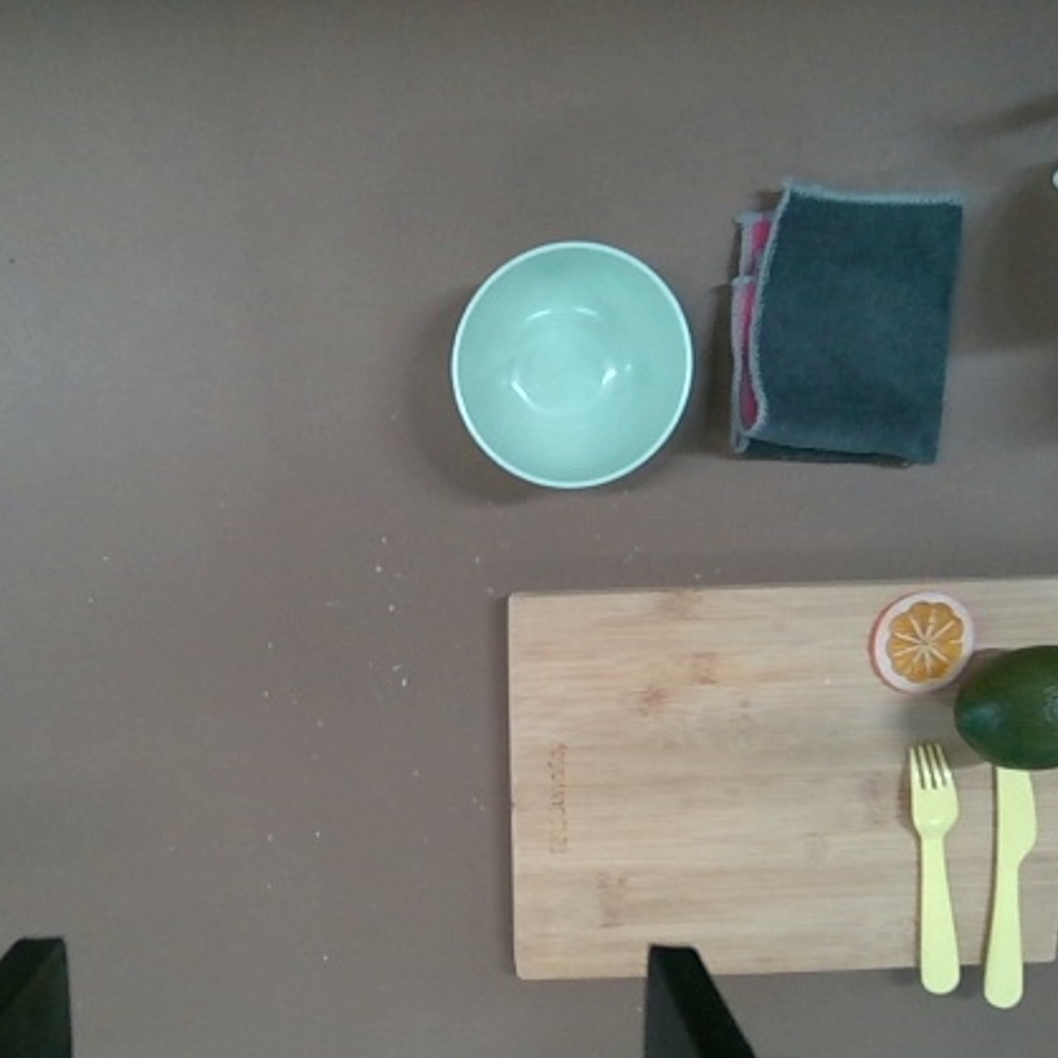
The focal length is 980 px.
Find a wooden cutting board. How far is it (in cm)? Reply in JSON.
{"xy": [709, 740], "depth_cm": 56.7}
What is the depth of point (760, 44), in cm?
51.1
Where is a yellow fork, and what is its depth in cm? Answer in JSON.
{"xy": [935, 803], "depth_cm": 56.2}
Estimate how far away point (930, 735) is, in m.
0.564
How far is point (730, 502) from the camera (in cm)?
55.6
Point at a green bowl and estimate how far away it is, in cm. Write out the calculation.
Location: (573, 355)
Edge pixels: (573, 244), (573, 487)
Size in the image = 487 − 244 = 243 px
Actual size ≈ 12.1 cm
Distance = focal length × actual size ÷ size in the image = 980 × 12.1 ÷ 243 = 48.8 cm
